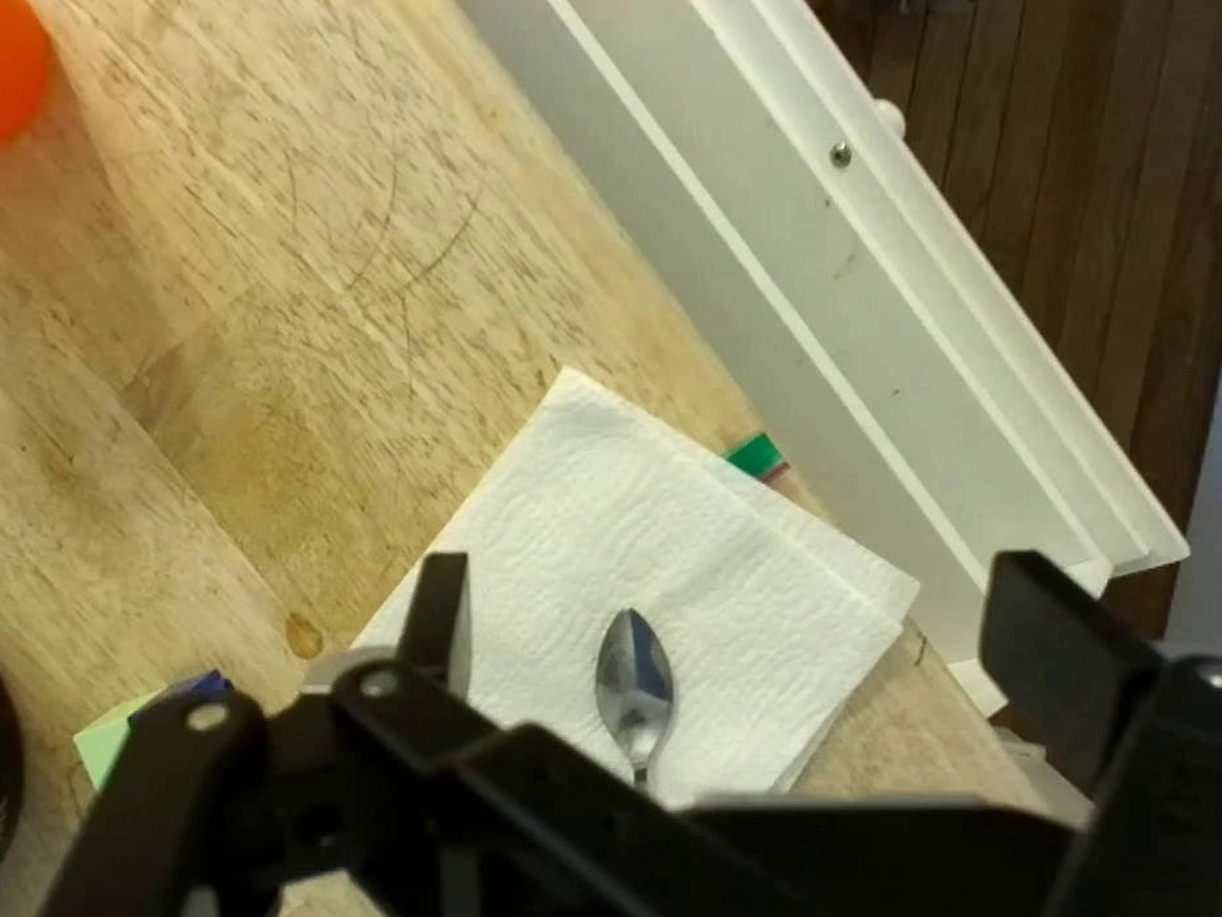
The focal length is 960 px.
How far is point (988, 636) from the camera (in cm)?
15.9
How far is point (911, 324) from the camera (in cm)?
42.7
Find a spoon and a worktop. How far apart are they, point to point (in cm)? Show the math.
Spoon: pixel (635, 685), depth ≈ 31.7 cm
Worktop: pixel (270, 261), depth ≈ 32.5 cm
Offset in the image plane ≈ 18.8 cm
Depth offset = 32.5 - 31.7 = 0.8 cm
Distance = √(offset in the image plane² + depth offset²) = √(18.8² + 0.8²) = 18.8 cm
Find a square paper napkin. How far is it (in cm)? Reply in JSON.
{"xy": [700, 549], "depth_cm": 32.1}
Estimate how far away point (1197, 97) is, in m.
1.165
